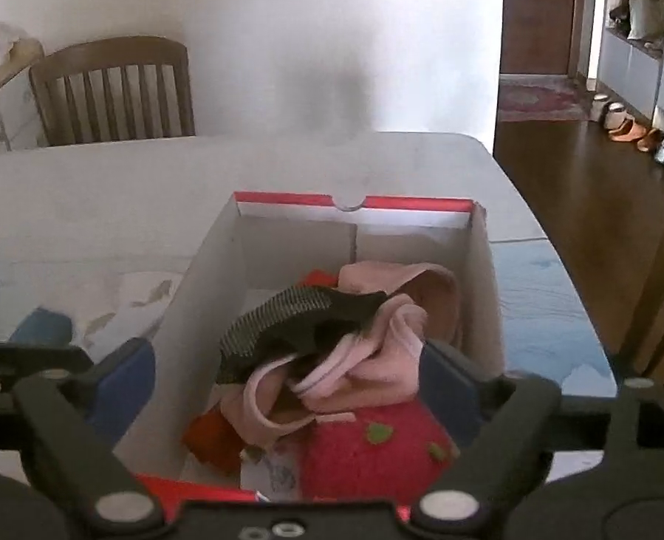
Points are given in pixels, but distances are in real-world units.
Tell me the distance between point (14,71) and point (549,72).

10.1ft

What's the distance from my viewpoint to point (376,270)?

1.5ft

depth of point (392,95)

4.9ft

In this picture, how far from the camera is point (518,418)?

0.3ft

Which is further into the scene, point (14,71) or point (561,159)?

Point (561,159)

